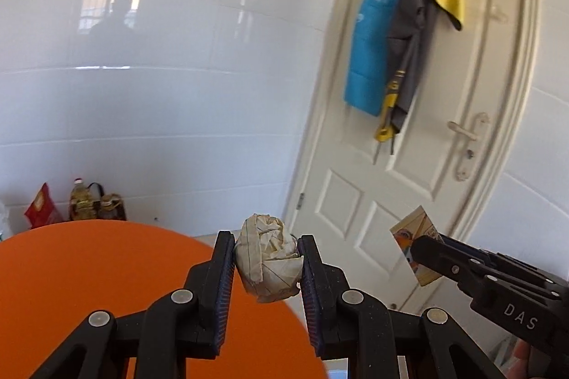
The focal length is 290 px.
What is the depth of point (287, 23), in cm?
129.6
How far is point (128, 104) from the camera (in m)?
1.096
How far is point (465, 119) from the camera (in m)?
0.854
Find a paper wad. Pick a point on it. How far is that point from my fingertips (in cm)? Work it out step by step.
Where the fingertips would meet: pixel (261, 240), depth ≈ 13.1 cm
Paper wad: pixel (269, 262), depth ≈ 9.6 cm
Forward = object depth − fingertip depth = 9.6 − 13.1 = -3.5 cm
Right of the fingertips ≈ 0.3 cm
Down from the fingertips ≈ -0.1 cm
Straight-line distance = √(forward² + right² + down²) = √((-3.5)² + 0.3² + (-0.1)²) = 3.5 cm
